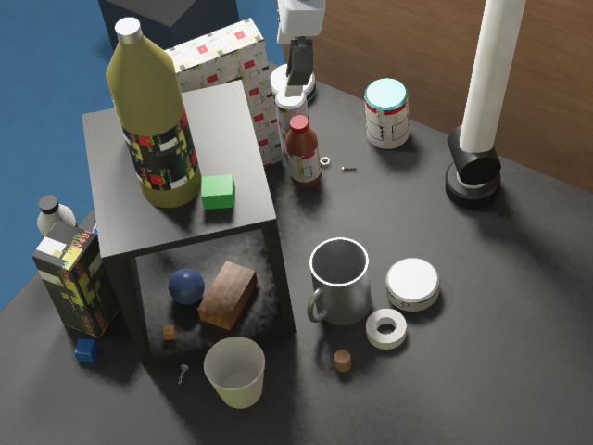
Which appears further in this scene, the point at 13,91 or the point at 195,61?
the point at 13,91

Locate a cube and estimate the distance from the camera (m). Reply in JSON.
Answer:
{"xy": [86, 350], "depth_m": 1.887}

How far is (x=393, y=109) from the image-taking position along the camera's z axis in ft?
6.648

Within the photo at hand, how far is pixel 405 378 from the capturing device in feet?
6.026

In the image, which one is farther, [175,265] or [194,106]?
[175,265]

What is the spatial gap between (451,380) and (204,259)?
18.04 inches

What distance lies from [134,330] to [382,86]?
609 mm

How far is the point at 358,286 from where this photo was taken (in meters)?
1.832

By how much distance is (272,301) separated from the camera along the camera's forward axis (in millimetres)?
1924

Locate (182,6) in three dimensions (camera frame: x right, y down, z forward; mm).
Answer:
(-315, -598, 3324)

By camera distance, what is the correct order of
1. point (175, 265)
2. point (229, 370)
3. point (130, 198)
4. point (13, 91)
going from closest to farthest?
point (130, 198), point (229, 370), point (175, 265), point (13, 91)

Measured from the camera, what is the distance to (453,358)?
1850 mm

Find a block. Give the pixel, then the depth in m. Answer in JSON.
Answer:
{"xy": [228, 295], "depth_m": 1.899}

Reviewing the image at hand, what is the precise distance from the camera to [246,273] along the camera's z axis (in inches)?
75.65

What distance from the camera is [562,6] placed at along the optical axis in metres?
1.955

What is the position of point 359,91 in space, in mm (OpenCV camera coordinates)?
(130, -268, 2444)

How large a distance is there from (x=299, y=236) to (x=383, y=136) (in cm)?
23.5

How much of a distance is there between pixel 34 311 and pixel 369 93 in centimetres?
67.1

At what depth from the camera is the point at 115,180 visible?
1731 millimetres
